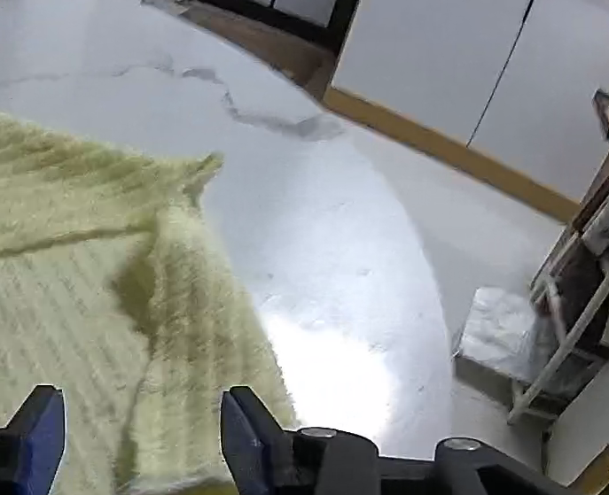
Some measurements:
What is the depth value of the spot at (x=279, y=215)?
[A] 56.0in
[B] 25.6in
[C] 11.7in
[C] 11.7in
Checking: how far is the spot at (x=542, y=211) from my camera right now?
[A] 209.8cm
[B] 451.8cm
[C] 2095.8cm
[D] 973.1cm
[A] 209.8cm
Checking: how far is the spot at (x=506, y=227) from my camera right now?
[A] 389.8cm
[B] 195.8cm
[B] 195.8cm
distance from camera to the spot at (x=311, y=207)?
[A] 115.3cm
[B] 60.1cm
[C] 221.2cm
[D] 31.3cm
[D] 31.3cm
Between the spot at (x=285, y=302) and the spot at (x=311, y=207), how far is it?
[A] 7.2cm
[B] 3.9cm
[A] 7.2cm
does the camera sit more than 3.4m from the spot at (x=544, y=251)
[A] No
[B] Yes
[A] No
